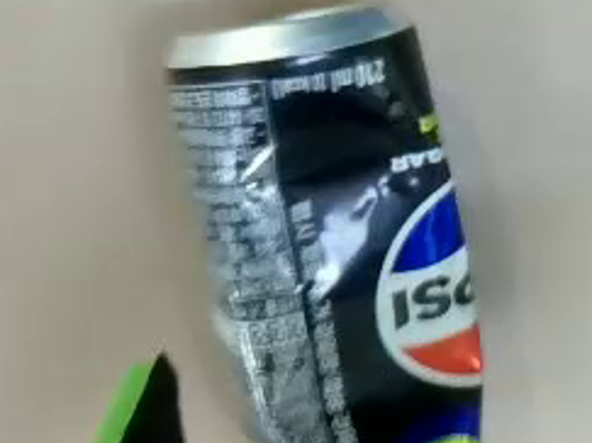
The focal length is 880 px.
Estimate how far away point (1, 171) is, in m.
0.199
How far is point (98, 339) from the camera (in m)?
0.211
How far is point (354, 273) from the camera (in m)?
0.171
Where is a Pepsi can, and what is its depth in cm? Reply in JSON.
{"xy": [327, 273], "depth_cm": 16.9}
